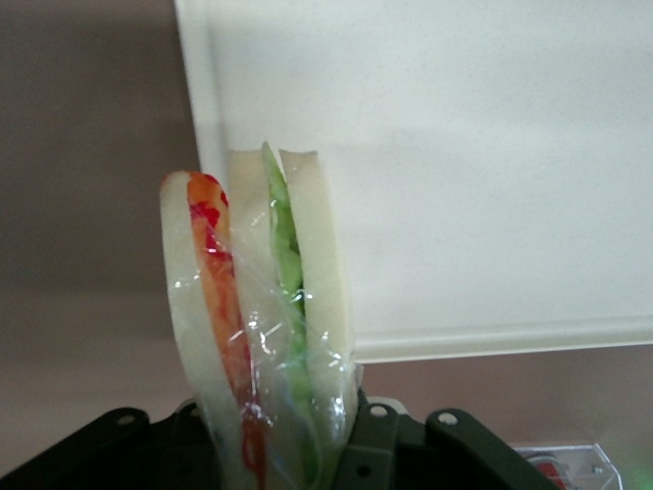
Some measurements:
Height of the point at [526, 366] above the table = 0.0 centimetres
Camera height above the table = 20.8 centimetres
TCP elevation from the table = 9.6 centimetres
